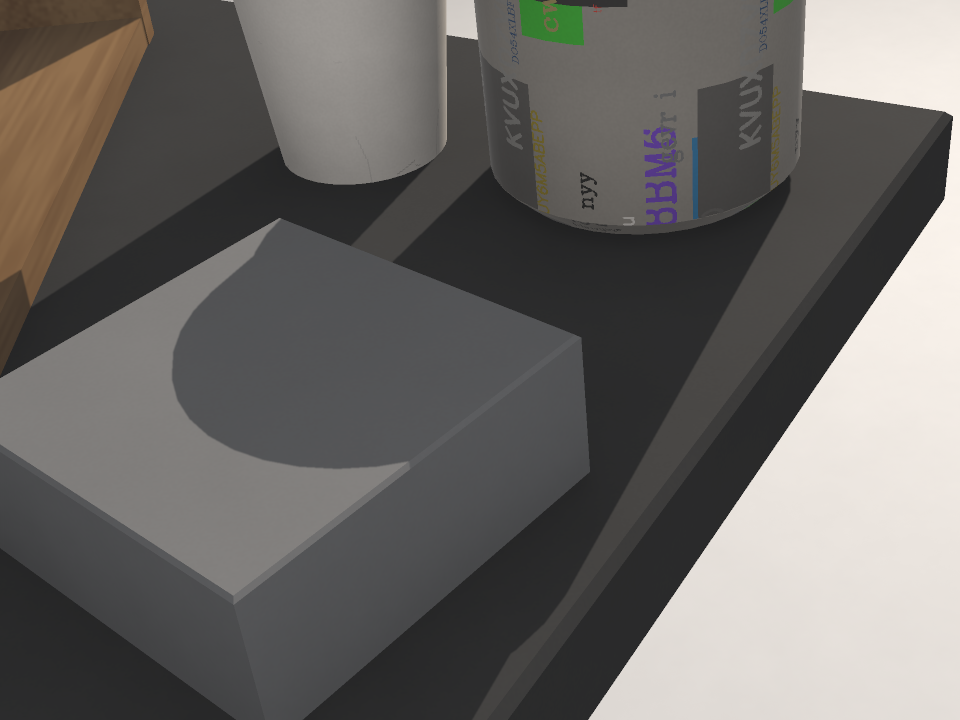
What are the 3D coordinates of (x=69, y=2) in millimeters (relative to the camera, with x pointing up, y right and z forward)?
(121, -139, 477)

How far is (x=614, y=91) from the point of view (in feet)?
1.06

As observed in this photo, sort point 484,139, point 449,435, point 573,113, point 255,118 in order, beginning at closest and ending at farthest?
point 449,435 → point 573,113 → point 484,139 → point 255,118

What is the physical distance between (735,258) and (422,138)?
0.10 m

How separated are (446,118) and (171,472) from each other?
0.625 feet

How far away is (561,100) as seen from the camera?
329mm

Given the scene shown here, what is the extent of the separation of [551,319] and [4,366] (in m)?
0.13

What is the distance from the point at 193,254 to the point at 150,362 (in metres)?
0.10

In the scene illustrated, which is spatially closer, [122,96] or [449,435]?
[449,435]

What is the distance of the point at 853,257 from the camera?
1.113ft

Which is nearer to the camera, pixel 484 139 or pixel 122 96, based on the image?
pixel 484 139

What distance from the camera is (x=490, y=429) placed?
0.24 m

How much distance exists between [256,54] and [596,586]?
7.47 inches

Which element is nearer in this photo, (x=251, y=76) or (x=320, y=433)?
(x=320, y=433)

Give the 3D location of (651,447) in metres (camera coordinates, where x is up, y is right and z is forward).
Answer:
(-0.018, 0.034, 0.282)

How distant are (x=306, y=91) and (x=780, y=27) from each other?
0.12 meters

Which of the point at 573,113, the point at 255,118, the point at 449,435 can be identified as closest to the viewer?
the point at 449,435

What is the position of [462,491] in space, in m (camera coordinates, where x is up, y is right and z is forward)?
(-0.023, -0.003, 0.245)

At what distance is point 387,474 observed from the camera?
0.23 metres

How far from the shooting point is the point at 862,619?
140.0cm

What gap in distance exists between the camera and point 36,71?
0.45 m

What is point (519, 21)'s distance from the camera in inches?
12.80

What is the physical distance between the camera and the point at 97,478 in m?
0.24
